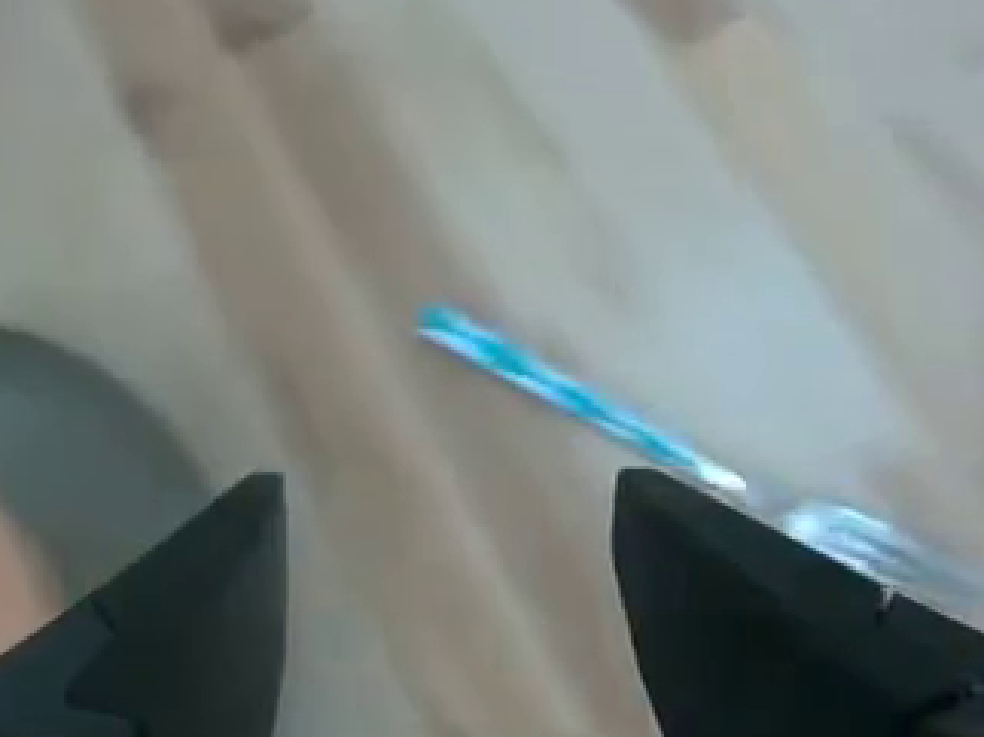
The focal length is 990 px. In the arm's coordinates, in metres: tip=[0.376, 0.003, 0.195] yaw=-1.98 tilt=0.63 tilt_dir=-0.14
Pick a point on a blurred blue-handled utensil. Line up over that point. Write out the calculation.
Blurred blue-handled utensil: at (604, 418)
Spot straight below the gripper: (519, 560)
Gap right in the image ≈ 0.028 m
Gap up in the image ≈ 0.044 m
Image right, in the arm's axes = (cos(yaw), sin(yaw)) = (cos(-1.98), sin(-1.98)) = (-0.398, -0.917)
Image up, in the arm's axes = (-sin(yaw), cos(yaw)) = (0.917, -0.398)
Move = gap right × image right + gap up × image up = 0.028 × (-0.398, -0.917) + 0.044 × (0.917, -0.398) = (0.029, -0.043) m
New position = tip + move = (0.376, 0.003) + (0.029, -0.043) = (0.405, -0.040) m
Length of the move = √(0.029² + (-0.043)²) = 0.052 m
Already lined up (within 0.02 m)? 0.052 ≥ 0.02, so no
